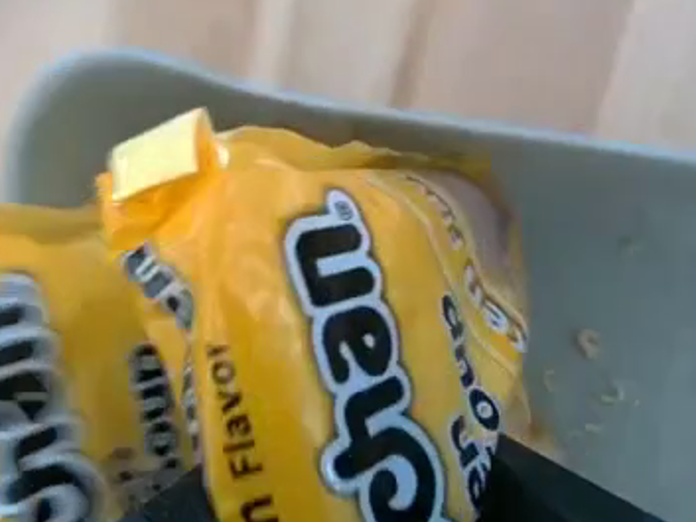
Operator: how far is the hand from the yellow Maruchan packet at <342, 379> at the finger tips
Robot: 0.035m
